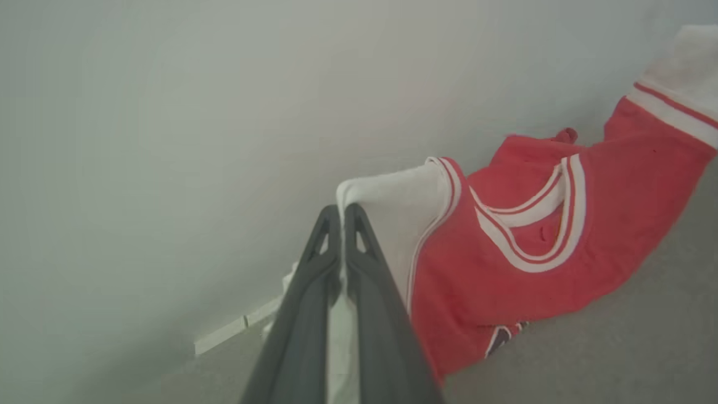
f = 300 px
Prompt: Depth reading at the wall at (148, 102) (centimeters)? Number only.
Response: 28

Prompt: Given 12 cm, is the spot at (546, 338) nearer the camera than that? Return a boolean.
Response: false

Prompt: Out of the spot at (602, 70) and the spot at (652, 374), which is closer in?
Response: spot at (652, 374)

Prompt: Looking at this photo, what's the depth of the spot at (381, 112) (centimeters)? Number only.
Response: 37

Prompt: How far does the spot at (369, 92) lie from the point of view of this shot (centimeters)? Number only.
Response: 35

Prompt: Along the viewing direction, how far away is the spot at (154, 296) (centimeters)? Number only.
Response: 42

